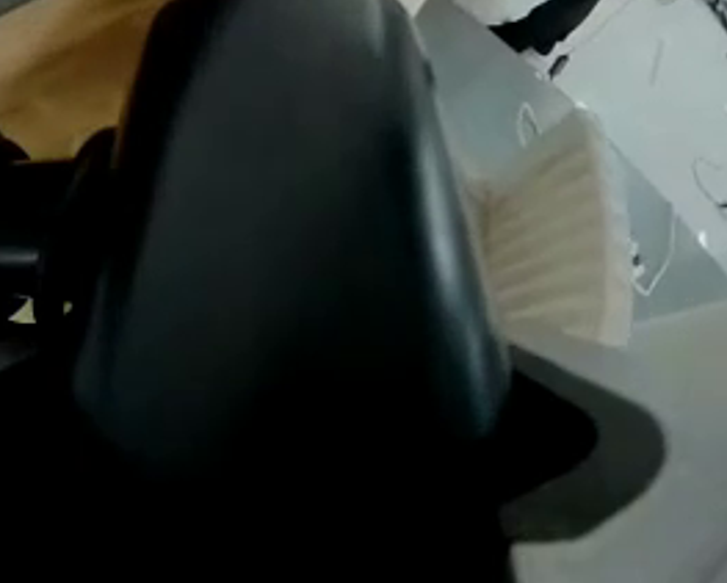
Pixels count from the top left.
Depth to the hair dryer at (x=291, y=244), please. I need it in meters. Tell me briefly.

Roughly 0.092 meters.

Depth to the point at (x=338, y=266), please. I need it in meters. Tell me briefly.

Roughly 0.094 meters.

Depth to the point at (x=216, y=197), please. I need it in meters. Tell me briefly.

Roughly 0.089 meters.

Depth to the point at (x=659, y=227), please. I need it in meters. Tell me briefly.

Roughly 1.275 meters.

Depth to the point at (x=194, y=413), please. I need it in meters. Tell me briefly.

Roughly 0.089 meters.

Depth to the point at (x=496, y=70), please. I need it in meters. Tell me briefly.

Roughly 1.127 meters.

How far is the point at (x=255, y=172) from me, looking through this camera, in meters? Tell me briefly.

Estimated at 0.090 meters.

